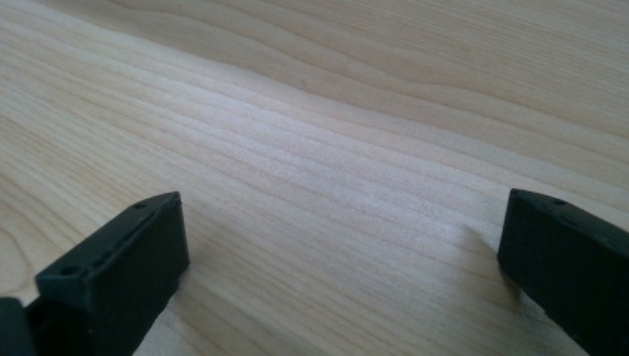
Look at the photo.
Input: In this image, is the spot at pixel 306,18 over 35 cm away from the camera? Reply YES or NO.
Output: NO
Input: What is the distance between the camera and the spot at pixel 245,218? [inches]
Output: 4.0
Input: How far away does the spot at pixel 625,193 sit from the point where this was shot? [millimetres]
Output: 106
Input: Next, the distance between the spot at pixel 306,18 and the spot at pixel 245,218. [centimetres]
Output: 9.7
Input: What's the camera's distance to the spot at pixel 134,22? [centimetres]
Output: 14.4
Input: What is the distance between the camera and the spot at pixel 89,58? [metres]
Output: 0.134
